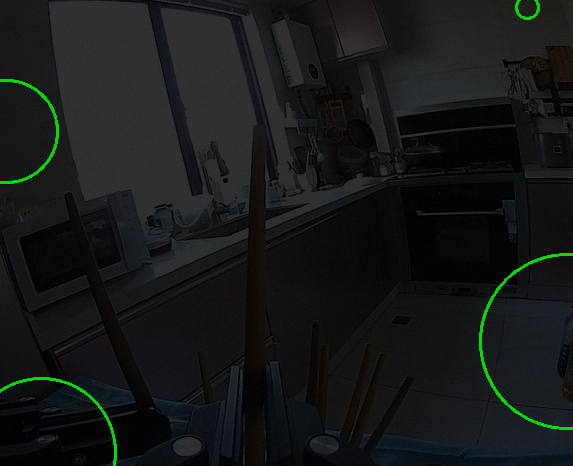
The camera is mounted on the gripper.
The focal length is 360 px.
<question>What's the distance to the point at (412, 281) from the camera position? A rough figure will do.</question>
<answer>8 feet</answer>
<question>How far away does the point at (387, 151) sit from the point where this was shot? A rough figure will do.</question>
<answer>9 feet</answer>
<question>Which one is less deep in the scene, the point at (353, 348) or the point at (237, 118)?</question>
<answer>the point at (353, 348)</answer>
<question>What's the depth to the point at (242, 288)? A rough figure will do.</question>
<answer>4 feet</answer>
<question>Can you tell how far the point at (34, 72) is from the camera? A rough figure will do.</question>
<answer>4 feet</answer>
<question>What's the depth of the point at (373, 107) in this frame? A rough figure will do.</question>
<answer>9 feet</answer>
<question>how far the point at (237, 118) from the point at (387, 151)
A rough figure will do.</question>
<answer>4 feet</answer>
